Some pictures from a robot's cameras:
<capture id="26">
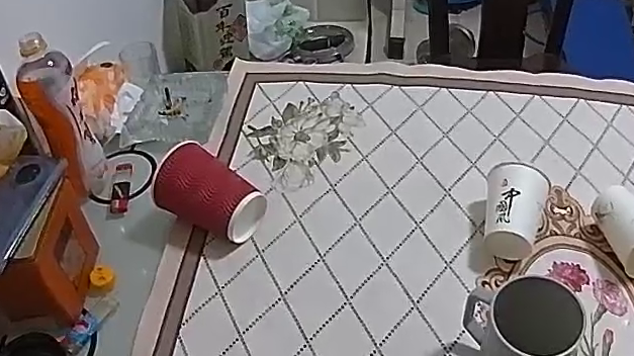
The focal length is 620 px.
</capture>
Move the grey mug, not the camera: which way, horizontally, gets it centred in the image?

Left.

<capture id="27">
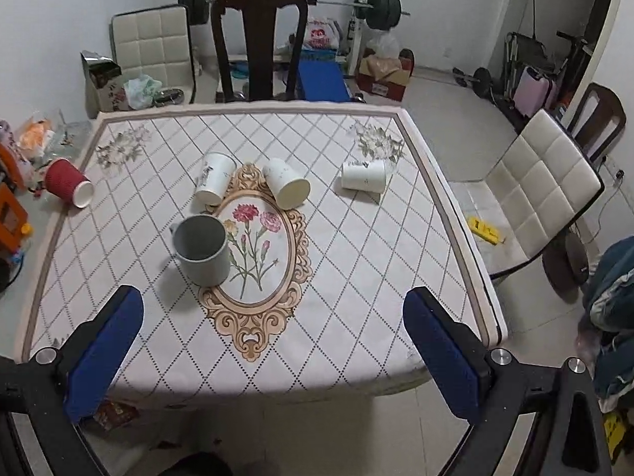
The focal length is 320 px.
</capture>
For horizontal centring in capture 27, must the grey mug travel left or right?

Right.

